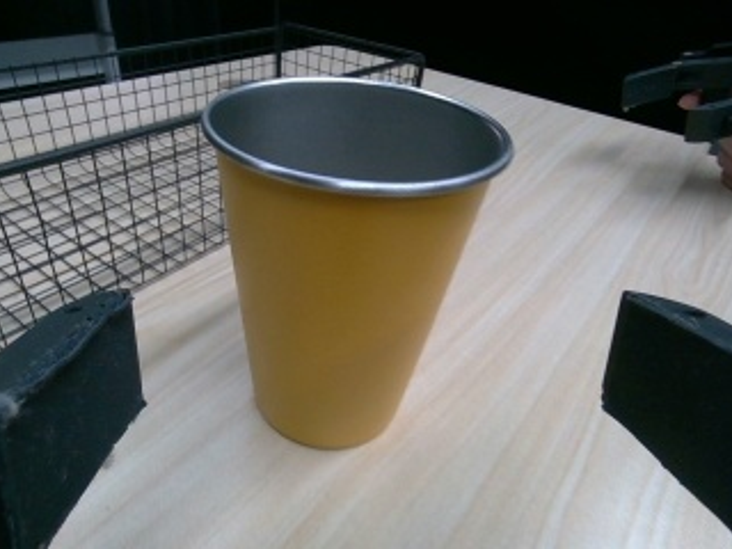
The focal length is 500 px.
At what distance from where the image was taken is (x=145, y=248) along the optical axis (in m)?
0.269

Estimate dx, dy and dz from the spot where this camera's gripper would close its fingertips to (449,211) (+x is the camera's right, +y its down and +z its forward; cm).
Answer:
(1.9, -2.2, 0.6)

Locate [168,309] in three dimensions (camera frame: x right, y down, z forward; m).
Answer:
(-0.095, 0.017, 0.232)

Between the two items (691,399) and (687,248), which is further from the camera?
(687,248)

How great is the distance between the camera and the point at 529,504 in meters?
0.175

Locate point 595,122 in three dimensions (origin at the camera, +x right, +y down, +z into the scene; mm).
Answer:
(242, -161, 544)

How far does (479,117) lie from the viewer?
0.515 feet

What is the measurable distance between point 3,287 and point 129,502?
141 millimetres

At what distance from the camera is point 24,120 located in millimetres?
400

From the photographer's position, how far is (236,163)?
0.116 metres

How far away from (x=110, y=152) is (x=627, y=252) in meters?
0.368

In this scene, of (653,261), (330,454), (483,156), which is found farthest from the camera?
(653,261)

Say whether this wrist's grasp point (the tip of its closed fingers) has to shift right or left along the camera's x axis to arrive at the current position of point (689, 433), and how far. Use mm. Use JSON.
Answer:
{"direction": "right", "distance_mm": 48}

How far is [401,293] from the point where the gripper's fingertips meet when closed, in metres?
0.020

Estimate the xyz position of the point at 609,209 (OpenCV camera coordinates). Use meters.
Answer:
(0.175, -0.047, 0.373)

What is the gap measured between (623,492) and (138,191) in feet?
1.014

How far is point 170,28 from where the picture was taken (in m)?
2.205

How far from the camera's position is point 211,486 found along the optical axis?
0.165m

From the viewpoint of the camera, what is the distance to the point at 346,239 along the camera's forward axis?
4.60 inches

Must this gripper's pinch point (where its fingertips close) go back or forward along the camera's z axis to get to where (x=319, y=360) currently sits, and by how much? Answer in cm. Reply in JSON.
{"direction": "forward", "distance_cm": 3.3}

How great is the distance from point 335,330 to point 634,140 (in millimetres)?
479

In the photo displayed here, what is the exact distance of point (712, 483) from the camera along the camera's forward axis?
0.246 ft

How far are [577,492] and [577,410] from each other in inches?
1.58

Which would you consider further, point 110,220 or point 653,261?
point 653,261

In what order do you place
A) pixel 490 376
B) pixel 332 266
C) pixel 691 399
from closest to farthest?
pixel 691 399 < pixel 332 266 < pixel 490 376

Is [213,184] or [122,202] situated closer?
[122,202]

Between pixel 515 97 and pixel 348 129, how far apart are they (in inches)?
18.68
